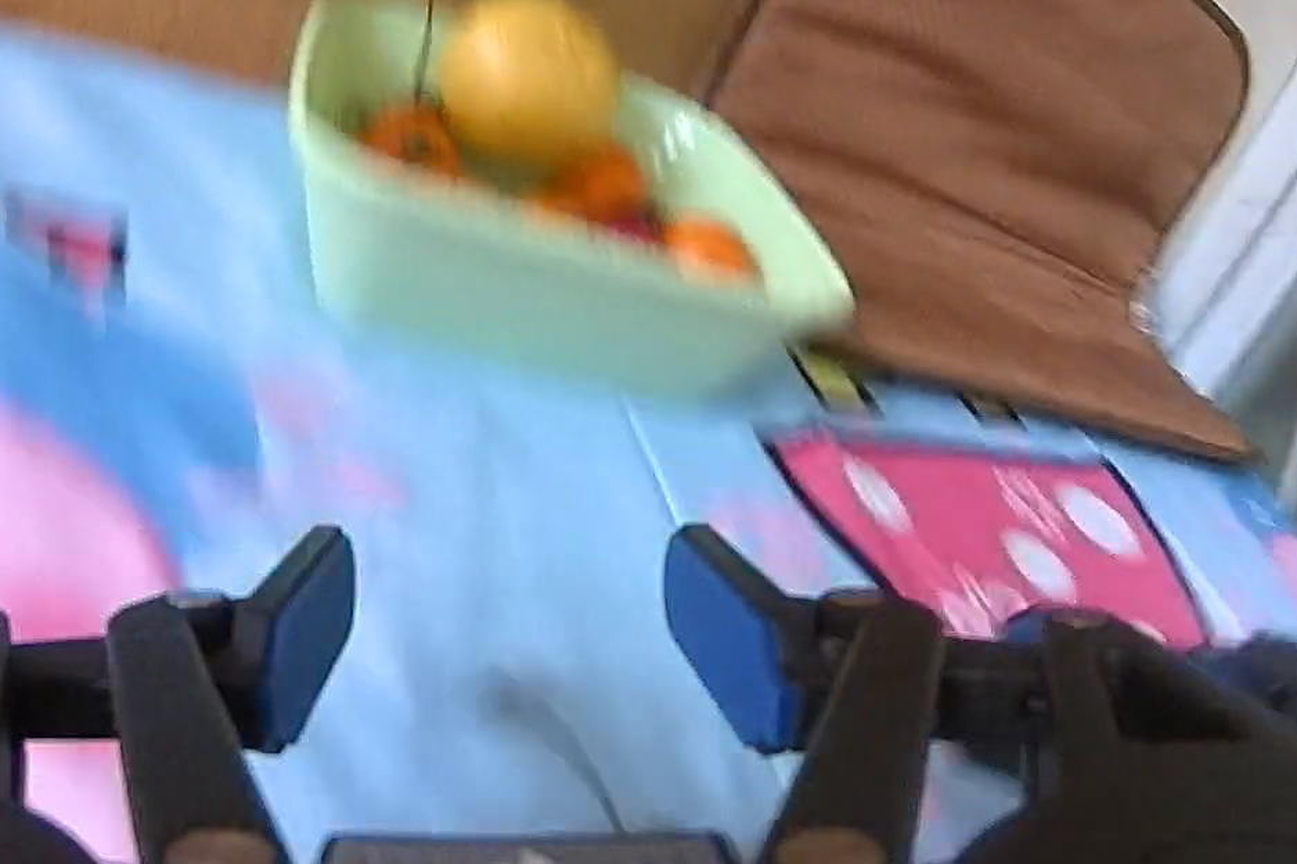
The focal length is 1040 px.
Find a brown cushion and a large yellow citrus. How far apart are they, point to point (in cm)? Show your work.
Brown cushion: at (994, 97), depth ≈ 51.1 cm
Large yellow citrus: at (525, 72), depth ≈ 35.4 cm
Offset in the image plane ≈ 25.6 cm
Depth offset = 51.1 − 35.4 = 15.7 cm
Straight-line distance = √(offset in the image plane² + depth offset²) = √(25.6² + 15.7²) = 30.0 cm
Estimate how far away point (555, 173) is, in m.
0.381
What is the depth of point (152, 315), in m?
0.259
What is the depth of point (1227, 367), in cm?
61.3
